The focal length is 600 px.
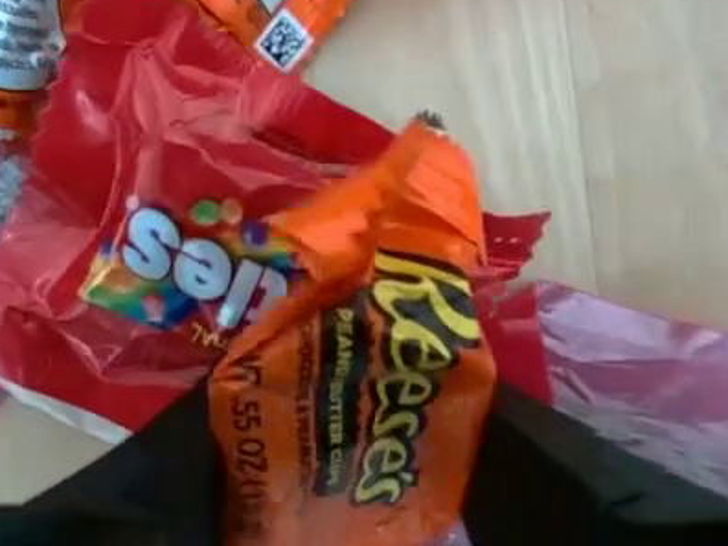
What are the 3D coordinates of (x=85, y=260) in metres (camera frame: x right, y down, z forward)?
(-0.043, -0.002, 0.087)

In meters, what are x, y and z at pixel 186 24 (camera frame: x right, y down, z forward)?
(-0.026, -0.037, 0.086)

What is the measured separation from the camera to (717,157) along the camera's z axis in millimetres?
116

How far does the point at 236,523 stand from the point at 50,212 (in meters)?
0.054

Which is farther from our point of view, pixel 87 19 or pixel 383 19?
pixel 383 19

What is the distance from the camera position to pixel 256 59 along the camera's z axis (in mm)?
89

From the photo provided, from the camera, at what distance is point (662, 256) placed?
0.377 ft

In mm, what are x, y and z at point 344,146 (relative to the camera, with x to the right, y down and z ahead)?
(-3, -20, 94)

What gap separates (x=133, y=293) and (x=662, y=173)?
0.312 feet

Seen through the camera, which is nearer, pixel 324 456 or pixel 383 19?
pixel 324 456

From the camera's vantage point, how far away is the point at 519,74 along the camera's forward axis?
0.110 metres

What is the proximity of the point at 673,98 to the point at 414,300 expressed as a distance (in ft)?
0.236

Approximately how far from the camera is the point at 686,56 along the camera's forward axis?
0.114 m

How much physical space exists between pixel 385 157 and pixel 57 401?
6.4 cm

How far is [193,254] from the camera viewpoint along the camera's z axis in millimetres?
87

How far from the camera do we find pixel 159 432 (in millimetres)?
72

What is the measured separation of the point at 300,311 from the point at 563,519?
0.123ft

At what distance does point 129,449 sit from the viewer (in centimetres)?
6.7

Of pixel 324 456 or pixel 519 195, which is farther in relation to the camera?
pixel 519 195

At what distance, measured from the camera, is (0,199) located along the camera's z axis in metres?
0.095

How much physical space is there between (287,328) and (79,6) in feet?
0.192
